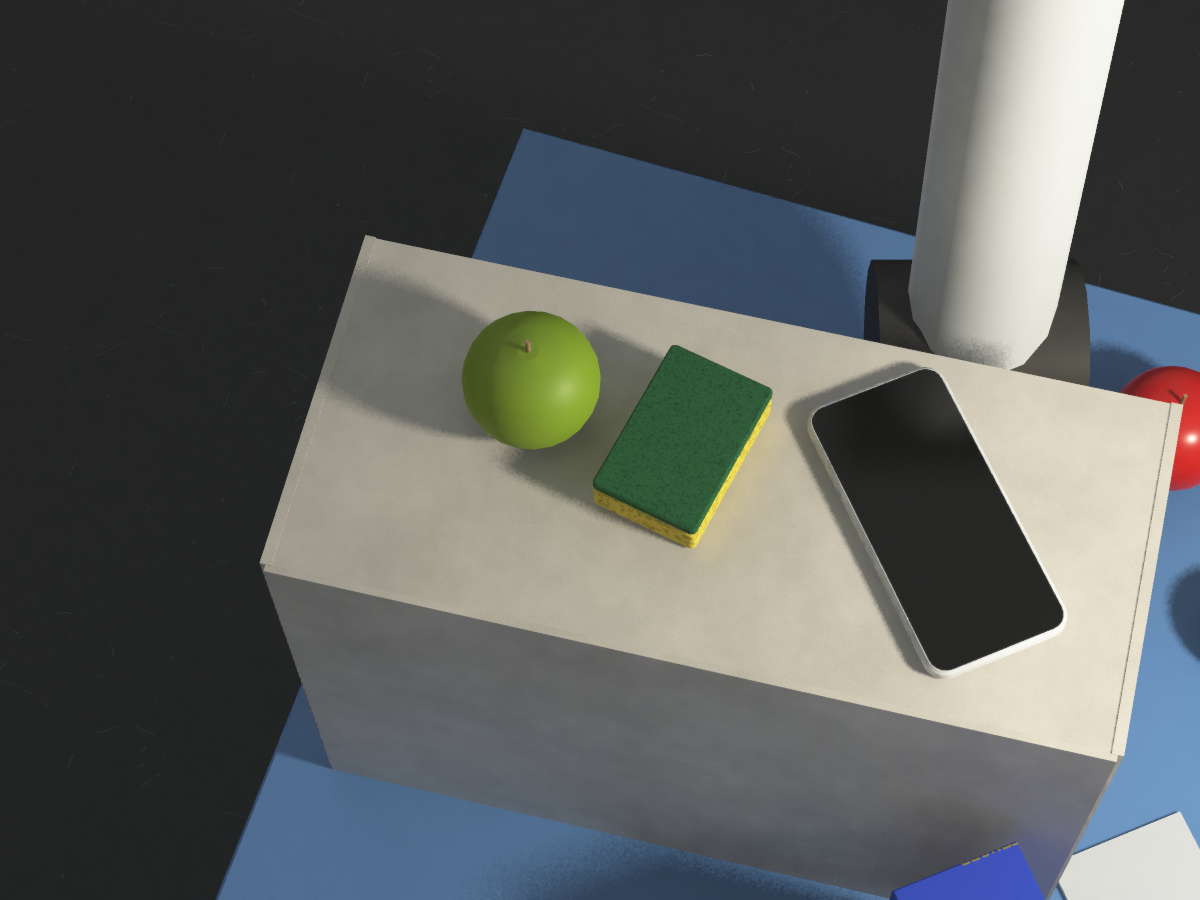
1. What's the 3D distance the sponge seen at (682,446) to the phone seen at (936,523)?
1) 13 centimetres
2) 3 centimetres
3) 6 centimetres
1
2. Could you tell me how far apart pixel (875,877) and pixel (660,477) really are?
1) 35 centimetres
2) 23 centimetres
1
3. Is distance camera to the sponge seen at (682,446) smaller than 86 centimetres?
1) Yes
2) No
2
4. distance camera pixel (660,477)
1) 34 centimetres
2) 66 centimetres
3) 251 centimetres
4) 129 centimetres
4
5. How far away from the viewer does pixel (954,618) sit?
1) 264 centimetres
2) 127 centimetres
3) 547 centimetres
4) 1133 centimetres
2
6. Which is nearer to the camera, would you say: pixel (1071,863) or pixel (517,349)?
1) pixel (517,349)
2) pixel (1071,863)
1
